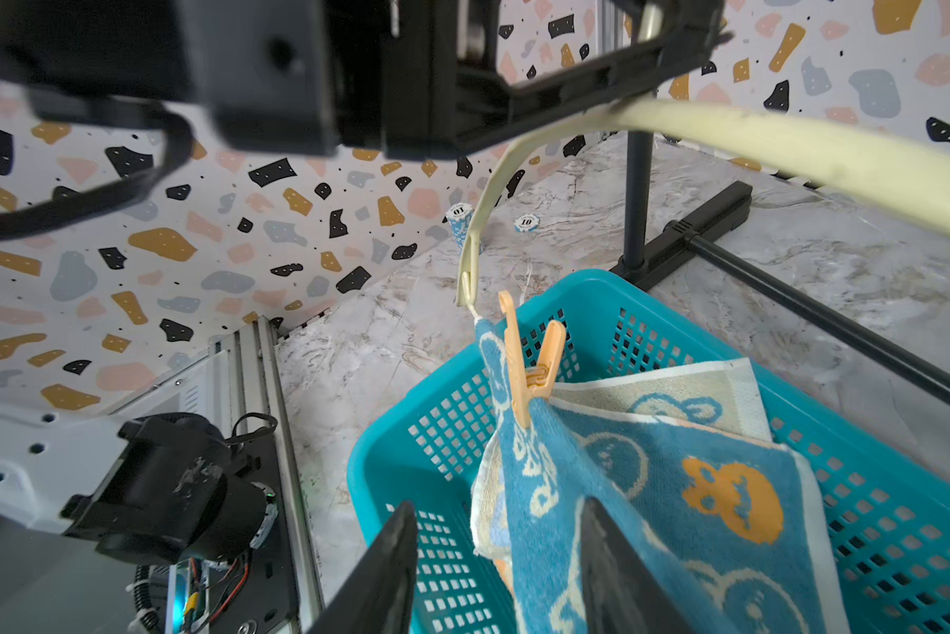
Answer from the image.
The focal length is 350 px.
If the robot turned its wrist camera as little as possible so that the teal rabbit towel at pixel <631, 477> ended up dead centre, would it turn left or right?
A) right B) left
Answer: A
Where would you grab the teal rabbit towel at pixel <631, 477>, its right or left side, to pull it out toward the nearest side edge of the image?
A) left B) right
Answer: B
